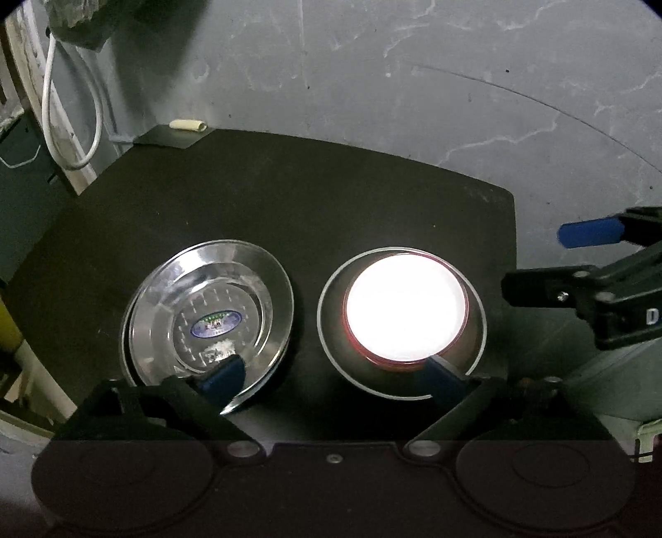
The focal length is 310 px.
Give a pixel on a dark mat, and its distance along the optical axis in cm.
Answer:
(289,186), 38.3 cm

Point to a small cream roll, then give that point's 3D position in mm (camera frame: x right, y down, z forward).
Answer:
(188,123), at (-278, -304, 484)

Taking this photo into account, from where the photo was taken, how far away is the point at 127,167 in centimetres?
44.4

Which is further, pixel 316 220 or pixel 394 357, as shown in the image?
pixel 316 220

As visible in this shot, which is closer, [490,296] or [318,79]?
[490,296]

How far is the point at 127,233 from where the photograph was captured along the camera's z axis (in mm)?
349

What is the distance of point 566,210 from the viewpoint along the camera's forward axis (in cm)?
36.6

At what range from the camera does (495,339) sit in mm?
261

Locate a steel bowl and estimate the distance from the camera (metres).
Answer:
[335, 331], 0.215 metres

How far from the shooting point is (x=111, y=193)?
0.403 metres

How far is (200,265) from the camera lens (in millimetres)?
284

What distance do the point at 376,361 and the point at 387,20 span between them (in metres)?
0.378

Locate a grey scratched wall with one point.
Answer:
(413,83)

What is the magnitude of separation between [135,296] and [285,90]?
1.175 ft

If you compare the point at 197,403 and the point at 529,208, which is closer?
the point at 197,403

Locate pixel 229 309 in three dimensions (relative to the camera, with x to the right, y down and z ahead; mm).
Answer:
(-98, 24, 273)

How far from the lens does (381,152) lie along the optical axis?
1.399 feet

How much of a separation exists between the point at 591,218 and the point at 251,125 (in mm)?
584

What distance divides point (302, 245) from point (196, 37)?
1.338 feet

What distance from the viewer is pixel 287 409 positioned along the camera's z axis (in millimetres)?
231

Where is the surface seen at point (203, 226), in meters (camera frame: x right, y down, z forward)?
(-0.160, -0.070, 0.349)

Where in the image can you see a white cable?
(46,103)
